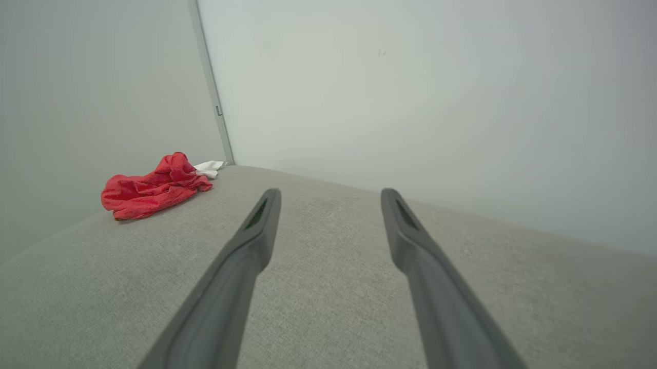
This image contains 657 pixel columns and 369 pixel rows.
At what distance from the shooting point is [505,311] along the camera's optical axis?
0.22m

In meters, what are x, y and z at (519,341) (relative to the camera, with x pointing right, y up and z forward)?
(0.161, -0.133, 0.198)

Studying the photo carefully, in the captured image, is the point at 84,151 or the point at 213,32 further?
the point at 213,32

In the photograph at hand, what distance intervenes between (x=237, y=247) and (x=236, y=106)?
3.045ft

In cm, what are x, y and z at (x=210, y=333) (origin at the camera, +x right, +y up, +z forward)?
(-2.7, -3.5, 5.6)

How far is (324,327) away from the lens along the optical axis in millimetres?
223

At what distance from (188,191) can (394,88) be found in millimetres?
489

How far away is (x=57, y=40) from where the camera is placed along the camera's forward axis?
54.6 centimetres

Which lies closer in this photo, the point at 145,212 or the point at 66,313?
the point at 66,313

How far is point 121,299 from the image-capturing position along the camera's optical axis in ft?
0.88

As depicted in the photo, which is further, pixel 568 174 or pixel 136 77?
pixel 136 77

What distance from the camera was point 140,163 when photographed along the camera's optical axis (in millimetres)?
755

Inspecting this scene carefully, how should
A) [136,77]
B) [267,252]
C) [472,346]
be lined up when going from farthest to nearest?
[136,77], [267,252], [472,346]

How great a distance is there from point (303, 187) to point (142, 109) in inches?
23.51

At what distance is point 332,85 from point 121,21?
0.60m

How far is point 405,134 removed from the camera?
0.59 metres

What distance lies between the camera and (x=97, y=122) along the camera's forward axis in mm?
647

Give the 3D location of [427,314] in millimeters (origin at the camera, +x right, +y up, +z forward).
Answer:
(27, -35, 65)

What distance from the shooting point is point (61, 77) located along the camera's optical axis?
0.57 m

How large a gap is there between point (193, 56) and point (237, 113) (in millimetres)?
226

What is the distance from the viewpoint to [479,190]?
54.3 centimetres

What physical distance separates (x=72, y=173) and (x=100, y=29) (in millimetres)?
382

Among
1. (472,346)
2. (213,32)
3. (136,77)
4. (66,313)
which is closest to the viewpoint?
(472,346)
